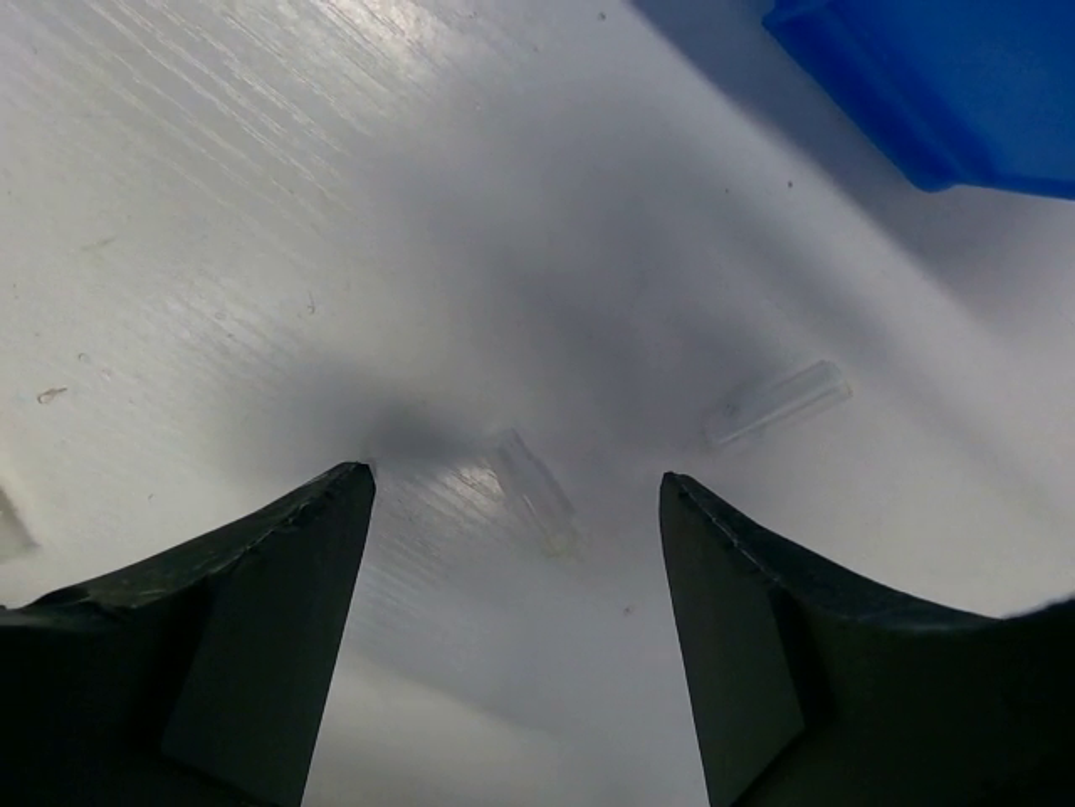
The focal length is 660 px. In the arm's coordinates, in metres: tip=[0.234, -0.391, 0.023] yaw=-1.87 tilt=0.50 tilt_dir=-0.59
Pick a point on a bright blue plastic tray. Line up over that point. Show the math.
Bright blue plastic tray: pixel (958, 84)
Where the gripper would land: (506, 463)
Error right in the picture ≈ 0.066 m
Error up in the picture ≈ 0.081 m
Picture right, in the arm's axes = (cos(yaw), sin(yaw)) = (cos(-1.87), sin(-1.87)) = (-0.295, -0.956)
Picture up, in the arm's axes = (-sin(yaw), cos(yaw)) = (0.956, -0.295)
Move = error right × picture right + error up × picture up = 0.066 × (-0.295, -0.956) + 0.081 × (0.956, -0.295) = (0.058, -0.087) m
New position = tip + move = (0.234, -0.391) + (0.058, -0.087) = (0.292, -0.478) m
Length of the move = √(0.058² + (-0.087)²) = 0.105 m
Lined up to begin with (within 0.02 m)? 0.105 ≥ 0.02, so no
